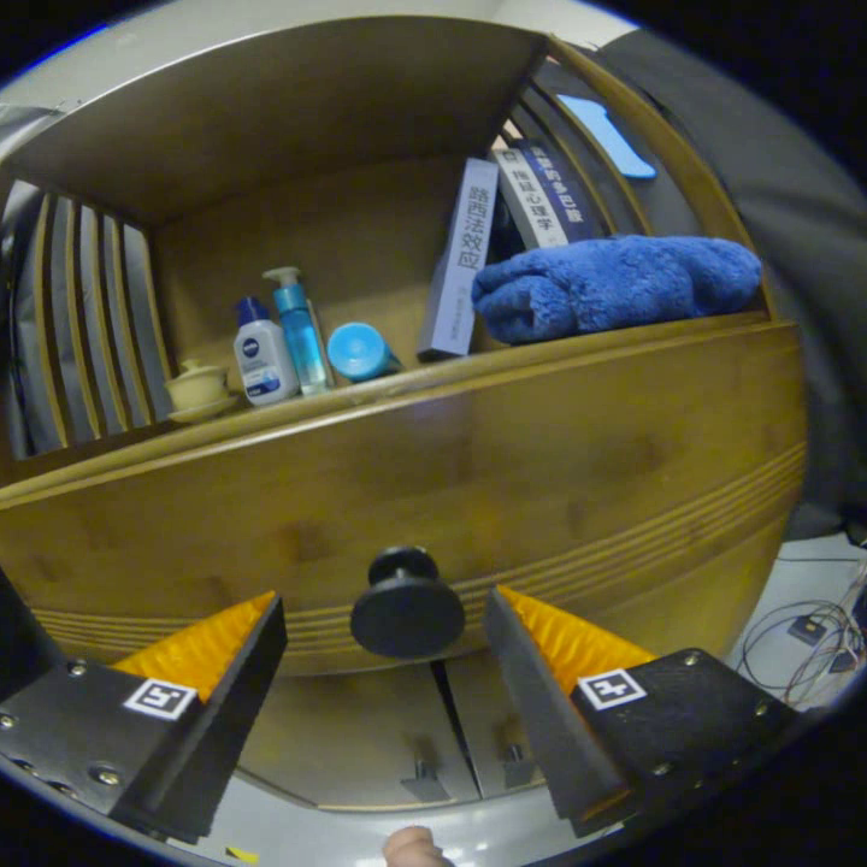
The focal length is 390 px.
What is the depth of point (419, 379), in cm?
15.3
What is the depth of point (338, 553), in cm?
15.8
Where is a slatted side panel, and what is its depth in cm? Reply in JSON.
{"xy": [87, 325], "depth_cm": 31.6}
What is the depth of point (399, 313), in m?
0.50
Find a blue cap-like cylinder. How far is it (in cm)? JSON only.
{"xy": [359, 352], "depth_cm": 21.1}
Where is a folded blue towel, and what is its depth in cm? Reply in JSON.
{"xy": [611, 287], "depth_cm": 15.2}
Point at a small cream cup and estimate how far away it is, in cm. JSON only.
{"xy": [196, 389], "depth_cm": 41.8}
